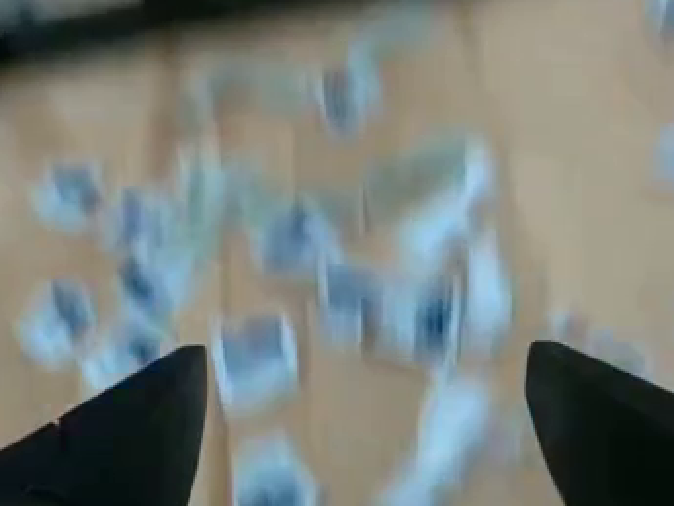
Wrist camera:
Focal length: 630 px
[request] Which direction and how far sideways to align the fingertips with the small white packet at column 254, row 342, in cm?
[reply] left: 3.9 cm
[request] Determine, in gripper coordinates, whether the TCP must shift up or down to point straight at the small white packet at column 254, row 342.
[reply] down
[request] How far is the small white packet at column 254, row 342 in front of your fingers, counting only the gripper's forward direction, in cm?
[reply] 23.6 cm
